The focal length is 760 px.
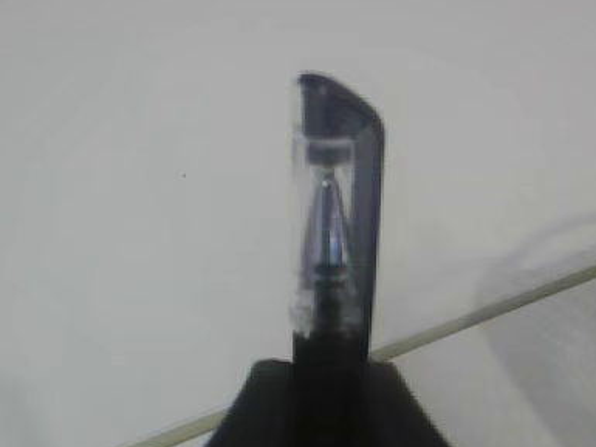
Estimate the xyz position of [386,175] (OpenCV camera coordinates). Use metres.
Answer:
(0.047, -0.026, 0.407)

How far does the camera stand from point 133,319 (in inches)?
13.16

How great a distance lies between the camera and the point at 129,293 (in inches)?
13.57

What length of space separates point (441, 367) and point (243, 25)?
11.34 inches

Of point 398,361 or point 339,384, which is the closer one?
point 339,384

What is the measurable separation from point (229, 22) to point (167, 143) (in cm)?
13.3

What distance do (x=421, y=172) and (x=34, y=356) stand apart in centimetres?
21.5

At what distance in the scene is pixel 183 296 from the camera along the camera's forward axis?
0.344 m

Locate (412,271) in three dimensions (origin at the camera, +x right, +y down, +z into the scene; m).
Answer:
(0.054, 0.023, 0.360)

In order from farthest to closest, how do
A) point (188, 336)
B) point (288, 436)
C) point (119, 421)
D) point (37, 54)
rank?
point (37, 54) → point (188, 336) → point (119, 421) → point (288, 436)

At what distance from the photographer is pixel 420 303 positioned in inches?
13.66

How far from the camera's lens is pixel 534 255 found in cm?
37.0

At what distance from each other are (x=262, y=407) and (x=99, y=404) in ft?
0.725

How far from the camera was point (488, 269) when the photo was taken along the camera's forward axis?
1.189 ft

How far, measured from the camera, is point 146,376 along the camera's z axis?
0.313 meters

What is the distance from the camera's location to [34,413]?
0.301 meters

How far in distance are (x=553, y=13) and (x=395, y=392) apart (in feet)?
1.622

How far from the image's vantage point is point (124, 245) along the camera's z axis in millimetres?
366

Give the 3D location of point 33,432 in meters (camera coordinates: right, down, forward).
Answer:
(-0.101, 0.080, 0.295)

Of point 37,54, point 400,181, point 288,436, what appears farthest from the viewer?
point 37,54

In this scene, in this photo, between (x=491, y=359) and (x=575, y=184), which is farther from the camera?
(x=575, y=184)

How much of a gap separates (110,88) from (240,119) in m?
0.083

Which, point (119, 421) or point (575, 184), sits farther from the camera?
point (575, 184)
